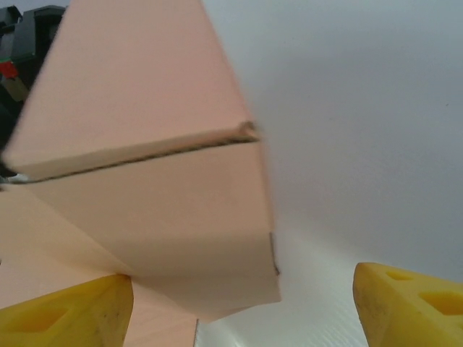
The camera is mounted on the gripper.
Prompt: Should you shift left or right to be lined up with the paper box at (x=135, y=144)?
Response: Hmm, left.

Prompt: I want to know how far the paper box at (x=135, y=144) is from the camera. [centimetres]
Response: I'd say 5.2 cm.

Prompt: Looking at the wrist feed, should the fingers be moved up or down to point at the paper box at (x=135, y=144)?
Response: I'd say up.

